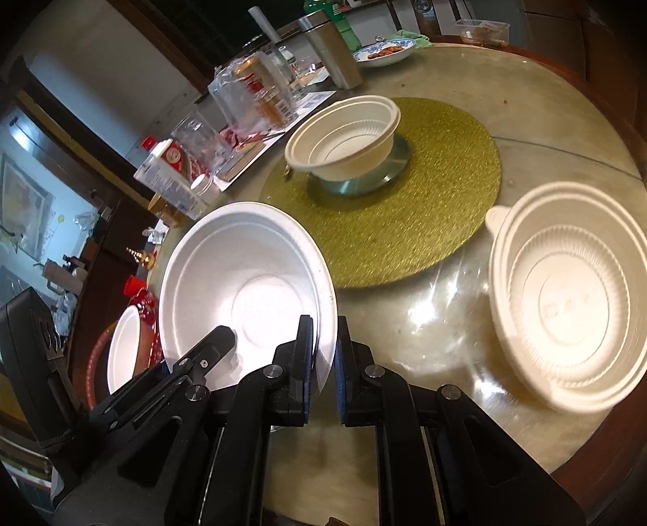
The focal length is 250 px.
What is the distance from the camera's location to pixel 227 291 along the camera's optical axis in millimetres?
172

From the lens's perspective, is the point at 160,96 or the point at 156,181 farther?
the point at 160,96

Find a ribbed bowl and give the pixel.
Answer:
(574,299)

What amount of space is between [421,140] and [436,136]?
0.068ft

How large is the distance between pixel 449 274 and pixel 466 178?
4.00 inches

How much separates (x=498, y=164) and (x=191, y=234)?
0.287 meters

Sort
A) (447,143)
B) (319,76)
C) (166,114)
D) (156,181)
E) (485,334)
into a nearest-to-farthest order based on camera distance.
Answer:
(485,334) → (447,143) → (156,181) → (319,76) → (166,114)

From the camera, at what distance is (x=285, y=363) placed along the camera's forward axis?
0.291 feet

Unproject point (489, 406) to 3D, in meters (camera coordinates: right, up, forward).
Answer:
(0.130, -0.109, 0.136)

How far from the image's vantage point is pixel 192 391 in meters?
0.066

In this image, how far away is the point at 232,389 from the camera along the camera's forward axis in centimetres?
7.4

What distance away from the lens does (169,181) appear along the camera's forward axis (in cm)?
36.8

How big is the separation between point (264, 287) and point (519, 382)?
209 millimetres

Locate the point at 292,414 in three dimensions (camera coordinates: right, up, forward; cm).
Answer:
(-0.9, -4.6, 6.7)

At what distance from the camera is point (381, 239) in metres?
0.229

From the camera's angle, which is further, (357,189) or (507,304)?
(357,189)

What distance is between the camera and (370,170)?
26.7 centimetres

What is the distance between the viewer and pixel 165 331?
0.464 ft
